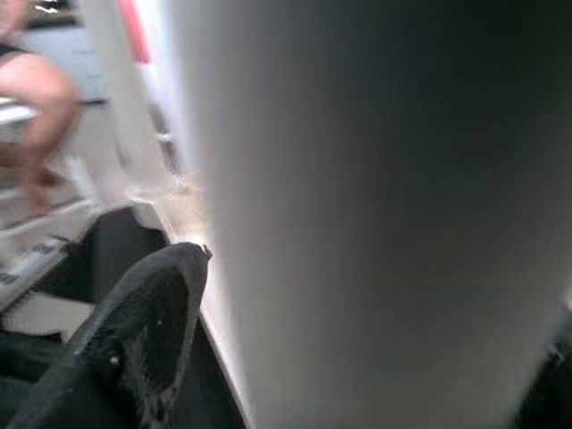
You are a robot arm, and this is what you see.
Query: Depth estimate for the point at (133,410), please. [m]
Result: About 0.064 m
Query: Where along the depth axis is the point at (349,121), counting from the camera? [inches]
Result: About 2.1 in
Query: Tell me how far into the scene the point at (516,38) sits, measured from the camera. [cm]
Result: About 3.6 cm
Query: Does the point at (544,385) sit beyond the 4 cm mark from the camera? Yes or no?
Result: Yes
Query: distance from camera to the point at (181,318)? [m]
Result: About 0.077 m
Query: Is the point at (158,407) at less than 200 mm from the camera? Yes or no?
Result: Yes
